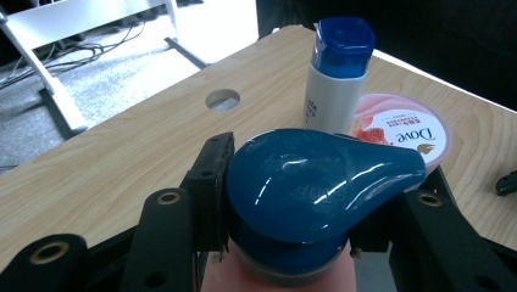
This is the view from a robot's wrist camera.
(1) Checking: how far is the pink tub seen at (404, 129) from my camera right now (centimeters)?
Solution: roughly 23.4 centimeters
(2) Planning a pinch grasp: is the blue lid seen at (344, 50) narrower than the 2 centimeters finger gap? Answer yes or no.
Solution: no
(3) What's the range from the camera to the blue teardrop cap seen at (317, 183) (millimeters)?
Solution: roughly 70 millimeters
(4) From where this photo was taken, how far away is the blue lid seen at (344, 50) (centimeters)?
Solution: roughly 15.0 centimeters
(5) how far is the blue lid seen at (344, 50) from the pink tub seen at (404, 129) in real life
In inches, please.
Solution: roughly 4.8 inches
